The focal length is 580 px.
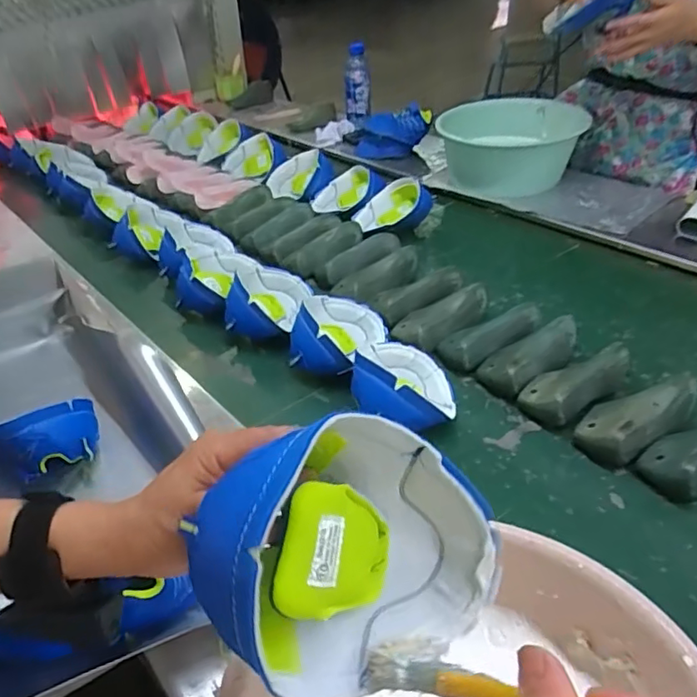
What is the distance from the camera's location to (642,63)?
1.309 meters

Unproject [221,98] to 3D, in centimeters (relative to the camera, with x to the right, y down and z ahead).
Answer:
(-50.0, -96.3, 231.8)

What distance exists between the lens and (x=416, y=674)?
0.268m

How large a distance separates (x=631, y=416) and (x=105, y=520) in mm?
631

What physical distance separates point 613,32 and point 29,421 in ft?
3.926

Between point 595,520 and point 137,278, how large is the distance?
3.029ft

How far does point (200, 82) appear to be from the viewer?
2.282m

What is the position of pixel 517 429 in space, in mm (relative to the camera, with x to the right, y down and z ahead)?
(221, 110, 781)

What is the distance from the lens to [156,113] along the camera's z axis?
1998mm

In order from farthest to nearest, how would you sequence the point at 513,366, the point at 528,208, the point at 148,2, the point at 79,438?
the point at 148,2 → the point at 528,208 → the point at 513,366 → the point at 79,438

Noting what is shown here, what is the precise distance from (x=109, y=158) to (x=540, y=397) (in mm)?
1471

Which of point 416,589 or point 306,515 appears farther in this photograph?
point 416,589

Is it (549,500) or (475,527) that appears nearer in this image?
(475,527)

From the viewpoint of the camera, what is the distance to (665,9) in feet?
3.647

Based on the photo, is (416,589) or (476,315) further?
(476,315)

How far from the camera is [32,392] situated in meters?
0.808

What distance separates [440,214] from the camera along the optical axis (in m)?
1.341

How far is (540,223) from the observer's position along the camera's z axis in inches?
50.16

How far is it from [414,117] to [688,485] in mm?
1186

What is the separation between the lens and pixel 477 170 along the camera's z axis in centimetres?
139.1

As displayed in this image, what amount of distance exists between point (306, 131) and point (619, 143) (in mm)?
847

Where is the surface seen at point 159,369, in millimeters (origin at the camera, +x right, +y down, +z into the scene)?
(-235, 27, 700)

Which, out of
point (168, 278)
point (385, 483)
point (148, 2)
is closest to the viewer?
point (385, 483)
